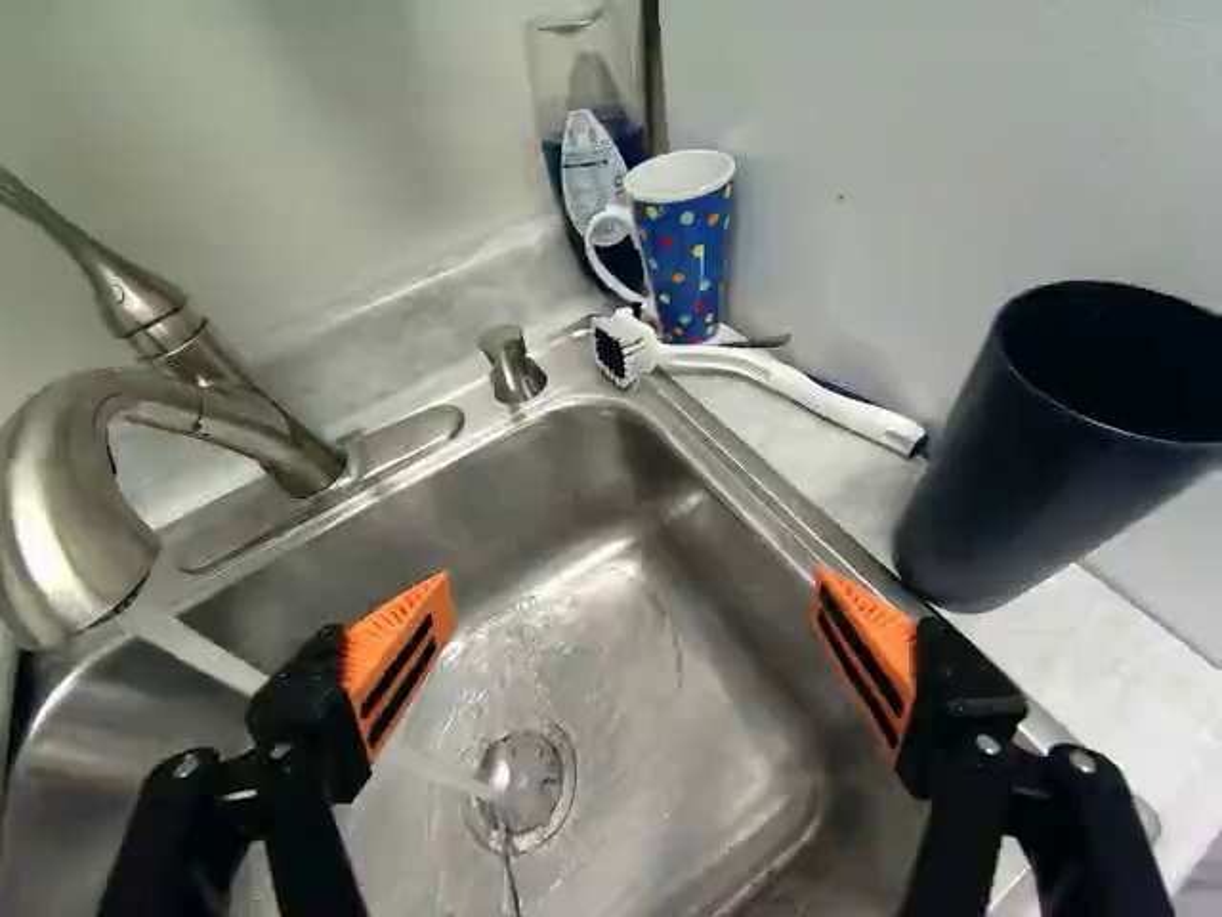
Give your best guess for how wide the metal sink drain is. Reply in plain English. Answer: Around 9.5 cm across.
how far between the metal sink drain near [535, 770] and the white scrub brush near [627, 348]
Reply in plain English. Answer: It comes to 41.1 cm.
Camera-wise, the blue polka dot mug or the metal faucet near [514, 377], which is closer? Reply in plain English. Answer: The blue polka dot mug, by the look of it.
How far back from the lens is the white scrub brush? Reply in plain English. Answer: 39.3 cm, roughly.
